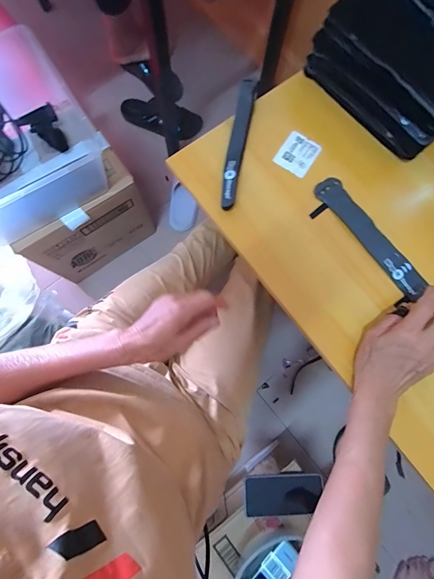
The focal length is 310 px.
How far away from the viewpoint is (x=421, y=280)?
400mm

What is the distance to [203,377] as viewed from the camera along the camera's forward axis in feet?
1.558

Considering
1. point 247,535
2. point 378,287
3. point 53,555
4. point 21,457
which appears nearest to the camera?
point 53,555

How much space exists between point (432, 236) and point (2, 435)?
0.780 m

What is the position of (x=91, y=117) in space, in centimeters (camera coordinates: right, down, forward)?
(-41.3, -56.5, 101.7)

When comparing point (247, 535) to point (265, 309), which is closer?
point (265, 309)

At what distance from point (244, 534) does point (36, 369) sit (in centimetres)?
57.1

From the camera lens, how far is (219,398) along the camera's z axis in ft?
1.506

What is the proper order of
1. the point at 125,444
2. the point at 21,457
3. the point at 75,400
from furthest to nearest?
the point at 75,400 > the point at 125,444 > the point at 21,457

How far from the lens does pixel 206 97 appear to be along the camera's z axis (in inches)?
42.35

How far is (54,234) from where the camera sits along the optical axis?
0.642 metres

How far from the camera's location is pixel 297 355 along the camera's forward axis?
0.876 m

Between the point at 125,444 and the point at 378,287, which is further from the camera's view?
the point at 378,287

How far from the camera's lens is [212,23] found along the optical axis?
842 millimetres

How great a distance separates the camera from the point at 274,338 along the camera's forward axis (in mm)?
882

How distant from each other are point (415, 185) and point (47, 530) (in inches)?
31.06

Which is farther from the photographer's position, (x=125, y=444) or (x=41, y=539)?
(x=125, y=444)

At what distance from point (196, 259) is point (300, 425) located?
567 mm

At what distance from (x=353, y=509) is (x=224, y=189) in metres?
0.372

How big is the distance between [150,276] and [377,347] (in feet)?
1.207

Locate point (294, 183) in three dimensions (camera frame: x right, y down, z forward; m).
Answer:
(0.107, -0.145, 0.425)

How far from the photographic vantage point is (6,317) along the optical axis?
0.646 m

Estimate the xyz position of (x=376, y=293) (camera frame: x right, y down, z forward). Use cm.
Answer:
(20.9, 0.5, 40.5)
